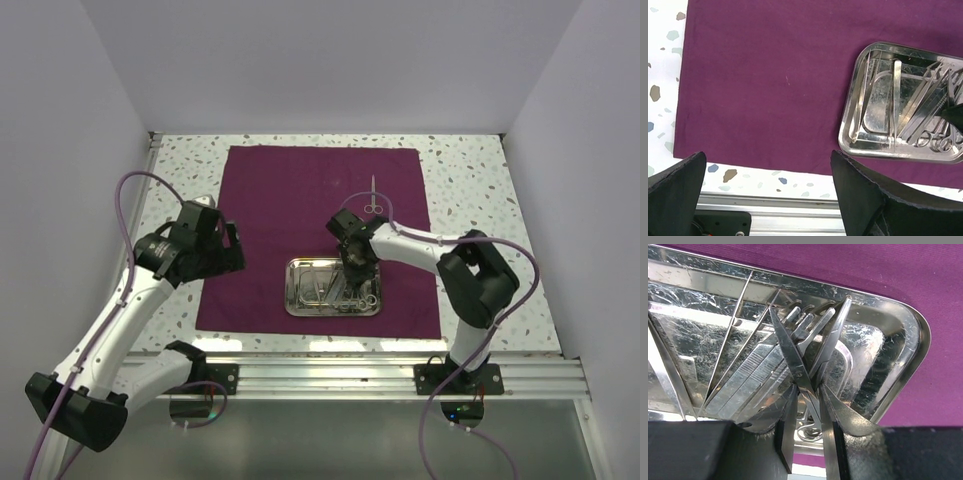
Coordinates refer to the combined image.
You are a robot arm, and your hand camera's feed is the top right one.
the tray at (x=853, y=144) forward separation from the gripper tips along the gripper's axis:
11.1 cm
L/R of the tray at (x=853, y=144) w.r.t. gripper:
right
